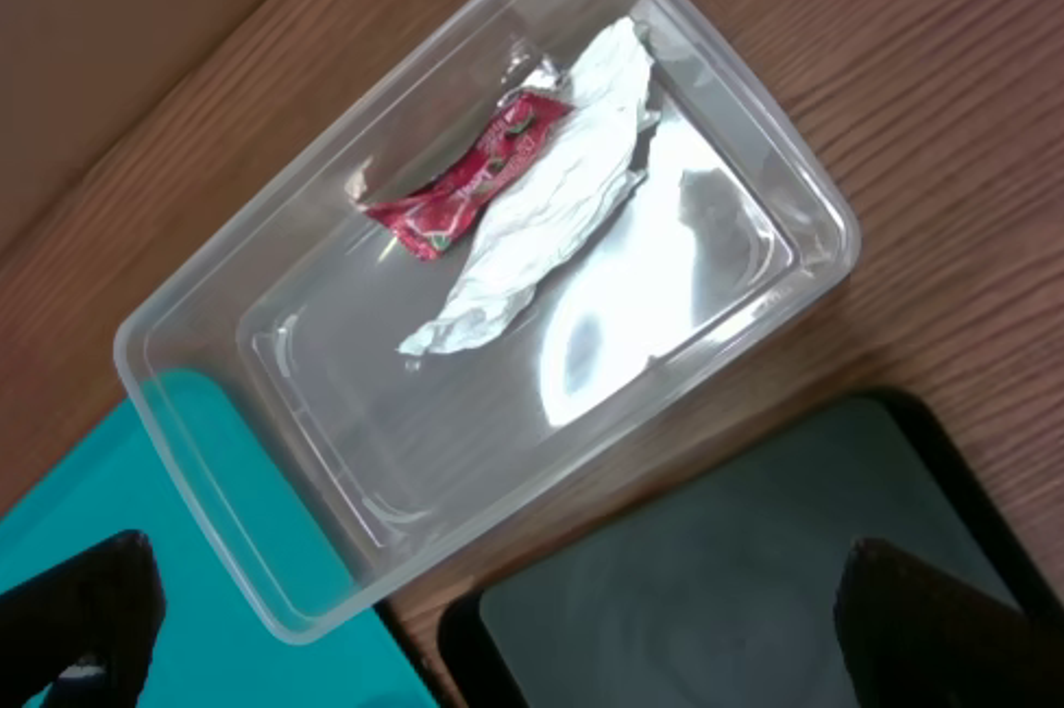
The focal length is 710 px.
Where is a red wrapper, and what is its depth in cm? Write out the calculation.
Location: (430, 216)
Edge pixels: (397, 236), (567, 107)
Apparent size = √((567 - 397)² + (236 - 107)²) = 213 px
Actual size ≈ 12.0 cm
Depth = focal length · actual size / apparent size = 710 · 12.0 / 213 = 40.0 cm
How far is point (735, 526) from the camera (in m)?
0.369
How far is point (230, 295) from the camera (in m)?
0.417
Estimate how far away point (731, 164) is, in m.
0.369
